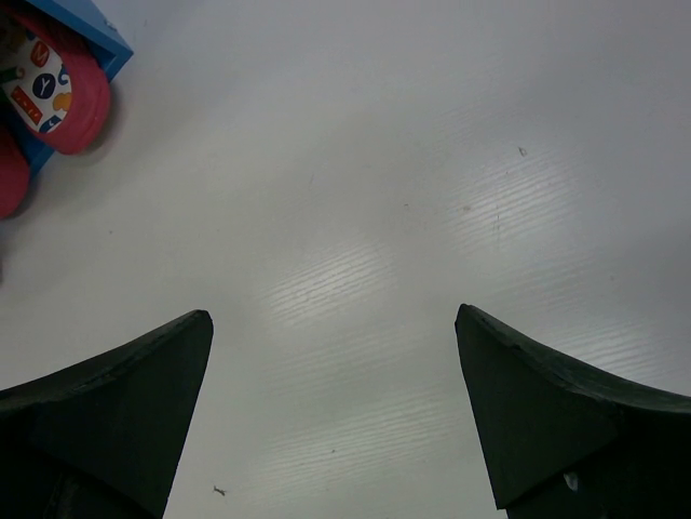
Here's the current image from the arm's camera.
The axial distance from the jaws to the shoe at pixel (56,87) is 27.3 cm.
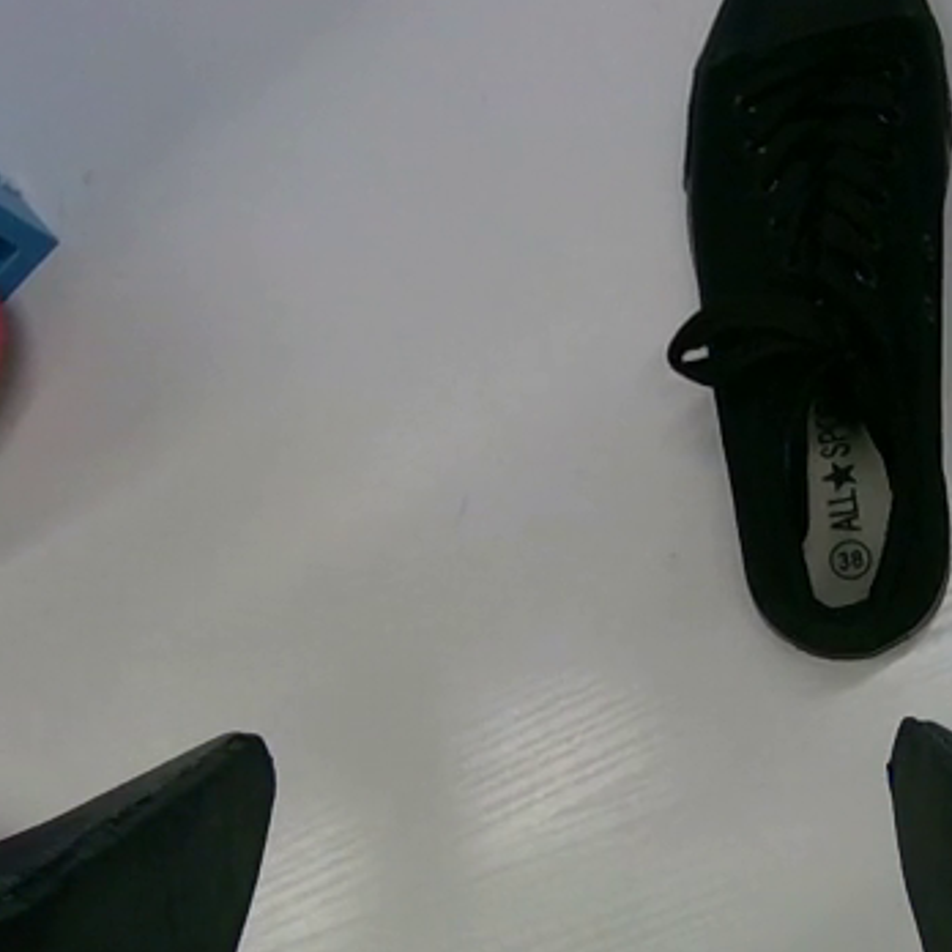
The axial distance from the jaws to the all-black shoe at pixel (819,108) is 25.4 cm.
